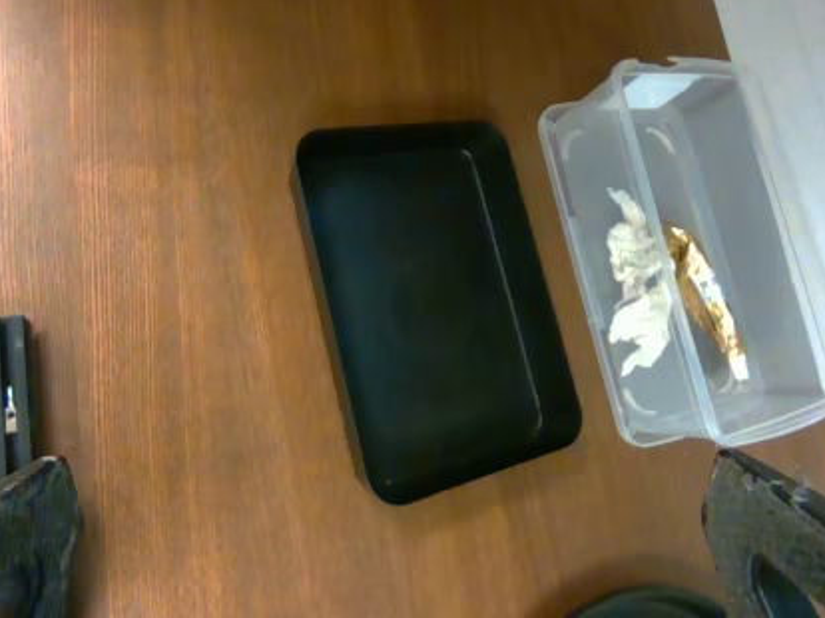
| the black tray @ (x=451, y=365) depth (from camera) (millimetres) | 520 |
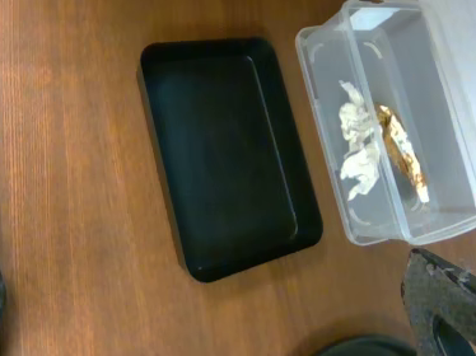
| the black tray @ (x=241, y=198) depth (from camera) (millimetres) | 509 |
